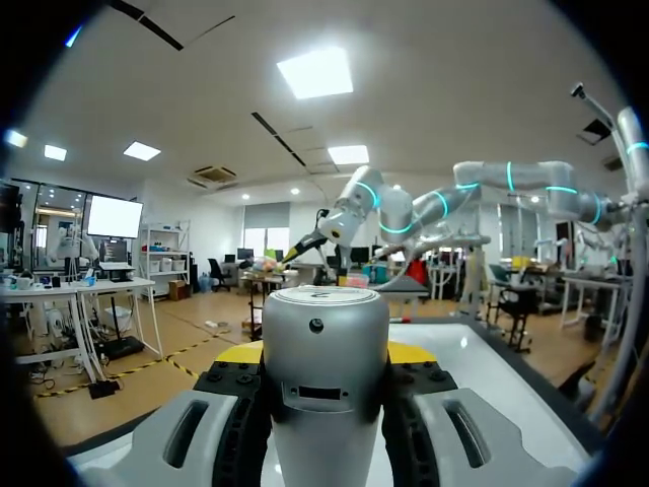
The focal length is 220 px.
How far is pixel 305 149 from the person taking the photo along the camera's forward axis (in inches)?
120.93

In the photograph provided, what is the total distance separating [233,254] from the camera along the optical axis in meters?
5.590

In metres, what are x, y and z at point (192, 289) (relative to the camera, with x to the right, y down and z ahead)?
(-3.050, 0.862, 4.019)

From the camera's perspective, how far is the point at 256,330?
7.652 feet

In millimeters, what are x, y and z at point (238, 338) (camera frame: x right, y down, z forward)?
(-1075, 1038, 2238)

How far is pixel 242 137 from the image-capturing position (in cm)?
253.3

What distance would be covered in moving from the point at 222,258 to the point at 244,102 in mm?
4395

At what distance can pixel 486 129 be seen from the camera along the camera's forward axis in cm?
189.6

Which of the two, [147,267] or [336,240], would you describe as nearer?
[336,240]

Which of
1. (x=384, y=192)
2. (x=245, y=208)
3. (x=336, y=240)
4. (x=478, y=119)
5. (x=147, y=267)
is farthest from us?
(x=245, y=208)

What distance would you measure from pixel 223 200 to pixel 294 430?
19.263ft

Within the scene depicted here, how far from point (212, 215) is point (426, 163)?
5.063 meters

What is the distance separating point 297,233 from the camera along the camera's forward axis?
521.9cm

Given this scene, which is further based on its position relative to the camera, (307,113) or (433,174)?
(433,174)

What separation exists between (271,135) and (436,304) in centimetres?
395.1

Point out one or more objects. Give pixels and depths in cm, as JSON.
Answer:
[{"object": "probe", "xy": [325, 330], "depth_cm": 6.8}]

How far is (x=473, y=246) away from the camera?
1796 millimetres

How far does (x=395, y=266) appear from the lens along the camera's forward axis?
14.479 feet
